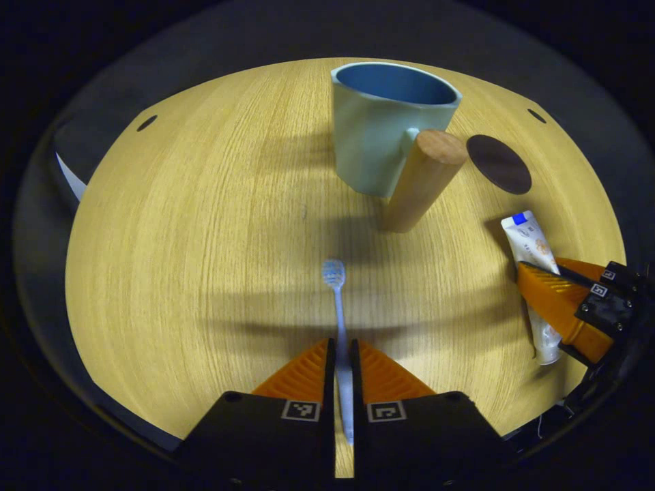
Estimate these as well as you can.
Work out how far the light blue cup at <384, 126> is from point <486, 313>.
Answer: about 0.174 m
Is the pale blue toothbrush at <338, 307> at less than 0.2 m from the camera? (yes/no)
Answer: yes
Is the light blue cup at <384, 126> or the wooden desktop at <193, 225> the nearer one?
Answer: the light blue cup
Find the depth of the wooden peg handle at <421, 181>.
Answer: about 0.087 m
How far into the scene is point <486, 313>, counting from the camera?
Answer: about 0.137 m
